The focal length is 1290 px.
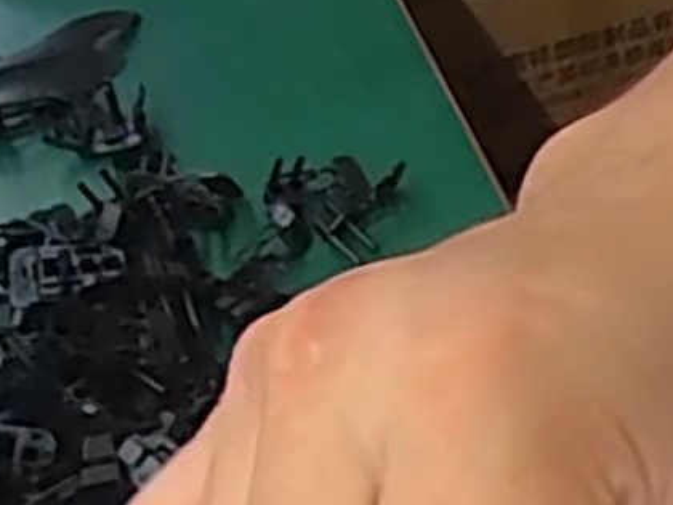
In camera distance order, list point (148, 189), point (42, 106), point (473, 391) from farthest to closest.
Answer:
1. point (42, 106)
2. point (148, 189)
3. point (473, 391)

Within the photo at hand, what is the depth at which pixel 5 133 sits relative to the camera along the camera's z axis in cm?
54.5

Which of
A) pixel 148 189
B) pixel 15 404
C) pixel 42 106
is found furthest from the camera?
pixel 42 106

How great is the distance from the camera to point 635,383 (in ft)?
0.520

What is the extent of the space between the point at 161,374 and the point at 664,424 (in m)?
0.280

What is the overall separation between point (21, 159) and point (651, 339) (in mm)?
421

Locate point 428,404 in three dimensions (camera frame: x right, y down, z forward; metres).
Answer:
(0.011, 0.018, 0.152)

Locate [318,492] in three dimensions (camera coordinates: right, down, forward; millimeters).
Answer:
(-2, 30, 163)

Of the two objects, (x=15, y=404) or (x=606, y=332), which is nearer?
(x=606, y=332)

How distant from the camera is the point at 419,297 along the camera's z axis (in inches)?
6.64

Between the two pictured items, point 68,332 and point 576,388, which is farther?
point 68,332

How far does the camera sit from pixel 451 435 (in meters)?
0.148

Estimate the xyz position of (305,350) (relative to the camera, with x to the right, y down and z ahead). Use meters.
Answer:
(-0.004, 0.013, 0.171)

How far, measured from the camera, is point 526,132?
120.4 centimetres

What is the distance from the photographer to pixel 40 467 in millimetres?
400

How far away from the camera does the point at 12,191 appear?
53.7cm

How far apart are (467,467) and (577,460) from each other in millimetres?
13

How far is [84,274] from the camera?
0.428 meters

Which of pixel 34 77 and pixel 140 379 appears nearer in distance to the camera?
pixel 140 379

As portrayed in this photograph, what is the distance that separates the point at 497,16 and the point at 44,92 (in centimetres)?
63.0

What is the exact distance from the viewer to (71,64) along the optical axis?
1.868ft

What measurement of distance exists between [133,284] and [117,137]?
10.1cm

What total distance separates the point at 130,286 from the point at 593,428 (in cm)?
29.7
